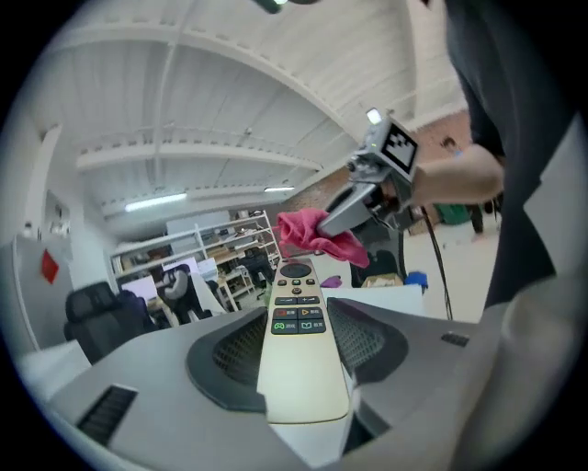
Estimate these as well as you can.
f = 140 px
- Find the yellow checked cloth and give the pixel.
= Not found
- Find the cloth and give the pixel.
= (314, 236)
